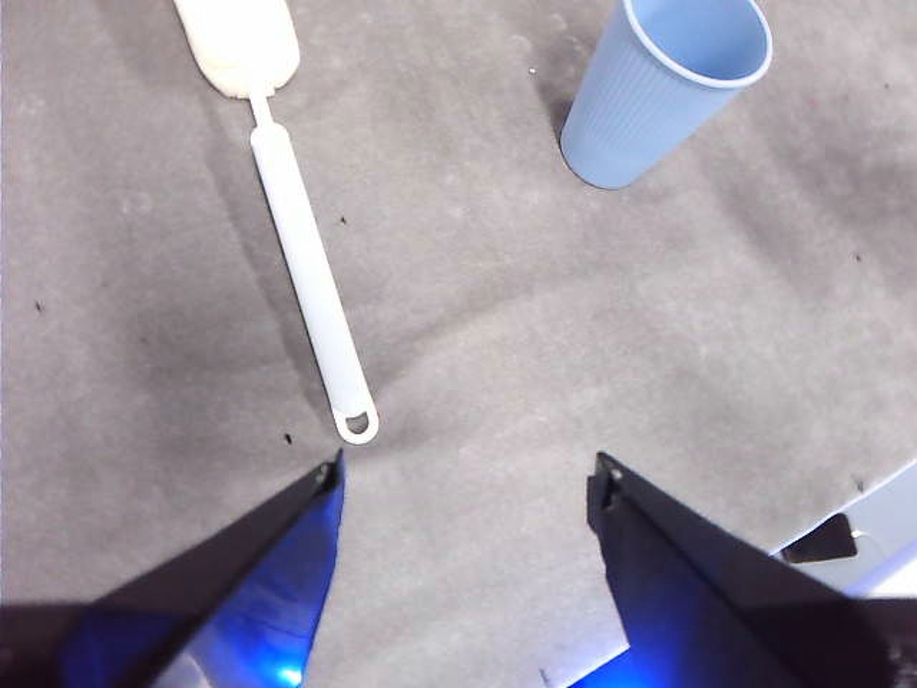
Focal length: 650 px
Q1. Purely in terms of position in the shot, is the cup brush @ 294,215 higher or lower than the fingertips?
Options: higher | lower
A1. higher

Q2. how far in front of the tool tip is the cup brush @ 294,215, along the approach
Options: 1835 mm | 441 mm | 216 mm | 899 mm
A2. 216 mm

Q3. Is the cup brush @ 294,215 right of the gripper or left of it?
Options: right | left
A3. left

